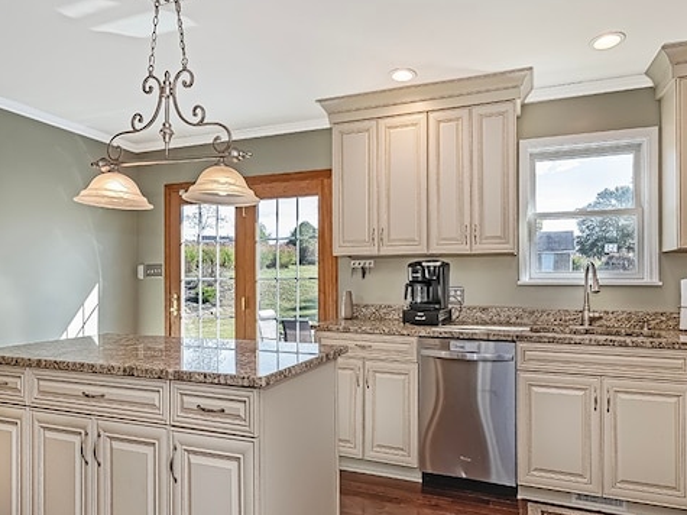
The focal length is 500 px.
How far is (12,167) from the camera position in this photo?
3889 millimetres

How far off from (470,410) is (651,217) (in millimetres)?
1705

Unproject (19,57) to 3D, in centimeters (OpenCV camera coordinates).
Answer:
(-187, -115, 312)

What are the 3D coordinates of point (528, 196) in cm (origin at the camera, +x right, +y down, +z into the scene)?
(131, -43, 350)

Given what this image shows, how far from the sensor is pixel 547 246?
3455 millimetres

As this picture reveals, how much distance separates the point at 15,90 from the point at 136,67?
40.7 inches

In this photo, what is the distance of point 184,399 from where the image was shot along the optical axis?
1742mm

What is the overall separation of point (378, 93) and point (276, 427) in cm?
259

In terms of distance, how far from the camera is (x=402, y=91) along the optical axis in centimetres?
350

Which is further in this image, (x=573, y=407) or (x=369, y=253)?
(x=369, y=253)

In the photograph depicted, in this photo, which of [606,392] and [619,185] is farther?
[619,185]

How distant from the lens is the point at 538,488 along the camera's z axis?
2742 millimetres

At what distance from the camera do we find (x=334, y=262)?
4.08 metres

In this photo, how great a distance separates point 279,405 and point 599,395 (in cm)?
186

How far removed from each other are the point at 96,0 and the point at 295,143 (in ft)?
6.54

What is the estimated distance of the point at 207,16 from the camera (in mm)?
2615

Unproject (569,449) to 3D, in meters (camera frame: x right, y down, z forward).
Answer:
(1.27, 1.08, 2.66)

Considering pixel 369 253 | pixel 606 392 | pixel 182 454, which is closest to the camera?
pixel 182 454

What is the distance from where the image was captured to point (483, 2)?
7.93ft

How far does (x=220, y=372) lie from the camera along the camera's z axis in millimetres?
1677

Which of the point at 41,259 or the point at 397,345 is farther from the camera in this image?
the point at 41,259

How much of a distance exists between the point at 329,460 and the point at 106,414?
2.90 ft

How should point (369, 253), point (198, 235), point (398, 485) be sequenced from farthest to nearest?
point (198, 235) → point (369, 253) → point (398, 485)
